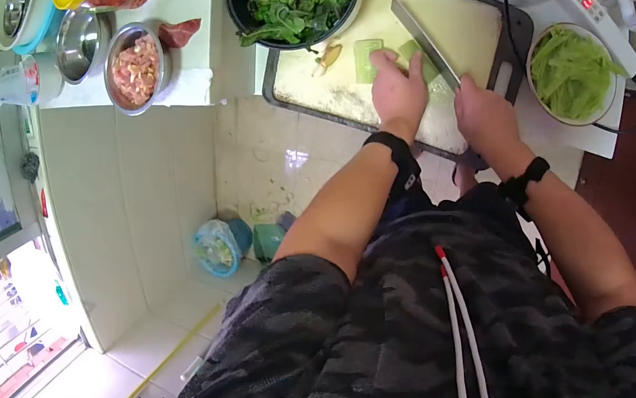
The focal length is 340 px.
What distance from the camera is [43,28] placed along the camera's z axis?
43.5 cm

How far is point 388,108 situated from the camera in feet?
1.530

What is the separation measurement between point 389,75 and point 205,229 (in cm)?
116.2

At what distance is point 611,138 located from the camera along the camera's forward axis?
42.6 centimetres

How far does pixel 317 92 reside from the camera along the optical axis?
0.581 metres

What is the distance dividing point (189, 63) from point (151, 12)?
129 millimetres

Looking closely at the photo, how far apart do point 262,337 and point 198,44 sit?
0.432 m

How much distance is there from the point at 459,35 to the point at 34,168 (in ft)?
3.440

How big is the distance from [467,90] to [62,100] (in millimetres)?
815

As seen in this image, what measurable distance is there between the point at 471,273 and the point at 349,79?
1.244 ft

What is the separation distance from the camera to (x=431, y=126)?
0.531 metres

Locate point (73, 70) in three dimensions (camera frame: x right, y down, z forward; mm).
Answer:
(-469, -258, 502)

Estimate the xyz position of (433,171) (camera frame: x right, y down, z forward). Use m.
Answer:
(0.443, -0.110, 1.255)

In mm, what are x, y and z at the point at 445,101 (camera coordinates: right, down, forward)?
(208, -161, 518)

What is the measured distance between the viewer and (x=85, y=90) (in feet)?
1.872

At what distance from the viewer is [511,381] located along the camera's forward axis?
18.9 cm

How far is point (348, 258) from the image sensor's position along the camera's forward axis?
1.107ft

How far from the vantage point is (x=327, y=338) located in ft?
0.786
